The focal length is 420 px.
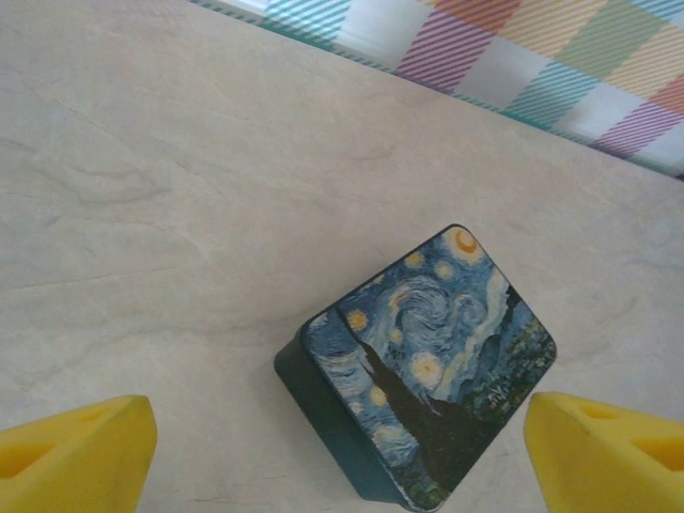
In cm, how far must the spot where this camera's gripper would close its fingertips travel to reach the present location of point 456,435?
19.2

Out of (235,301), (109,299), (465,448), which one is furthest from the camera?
(235,301)

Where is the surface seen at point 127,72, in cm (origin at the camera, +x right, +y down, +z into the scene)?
(-18.6, -16.6, 37.0)

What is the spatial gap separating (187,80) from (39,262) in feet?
0.699

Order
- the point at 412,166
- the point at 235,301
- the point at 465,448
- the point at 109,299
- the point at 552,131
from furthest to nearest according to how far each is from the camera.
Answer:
the point at 552,131, the point at 412,166, the point at 235,301, the point at 109,299, the point at 465,448

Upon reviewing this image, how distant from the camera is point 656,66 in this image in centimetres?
53.4

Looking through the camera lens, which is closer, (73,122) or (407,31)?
(73,122)

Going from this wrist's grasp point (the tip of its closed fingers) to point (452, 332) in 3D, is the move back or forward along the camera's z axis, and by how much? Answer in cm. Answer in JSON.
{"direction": "forward", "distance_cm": 19.4}

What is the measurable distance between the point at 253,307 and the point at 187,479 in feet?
0.398

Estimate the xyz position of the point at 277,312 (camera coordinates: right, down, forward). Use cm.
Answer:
(-4.5, 4.2, 32.6)

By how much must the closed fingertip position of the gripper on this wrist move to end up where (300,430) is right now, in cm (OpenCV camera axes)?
(-2.6, 8.6, 20.2)

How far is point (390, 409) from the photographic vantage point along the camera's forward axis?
24.6 cm

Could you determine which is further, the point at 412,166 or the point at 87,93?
the point at 412,166

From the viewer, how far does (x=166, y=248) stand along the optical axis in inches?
12.40

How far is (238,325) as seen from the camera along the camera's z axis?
311 mm

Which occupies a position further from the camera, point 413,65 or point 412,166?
point 413,65

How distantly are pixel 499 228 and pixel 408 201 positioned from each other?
0.116m

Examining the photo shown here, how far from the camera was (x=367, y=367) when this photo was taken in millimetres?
252

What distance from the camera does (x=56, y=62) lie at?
1.140ft

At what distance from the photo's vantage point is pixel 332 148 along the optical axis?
42.4 cm

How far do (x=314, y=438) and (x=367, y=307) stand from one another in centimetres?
10.6

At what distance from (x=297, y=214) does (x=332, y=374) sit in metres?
0.172

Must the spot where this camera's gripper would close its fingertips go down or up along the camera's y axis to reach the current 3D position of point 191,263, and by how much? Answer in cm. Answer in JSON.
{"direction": "up", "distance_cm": 3.1}

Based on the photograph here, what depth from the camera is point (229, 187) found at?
359 mm

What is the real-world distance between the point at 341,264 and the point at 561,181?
368 mm

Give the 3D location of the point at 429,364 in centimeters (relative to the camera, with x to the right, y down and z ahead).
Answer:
(6.0, 6.9, 26.9)

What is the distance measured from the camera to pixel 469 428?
0.855 ft
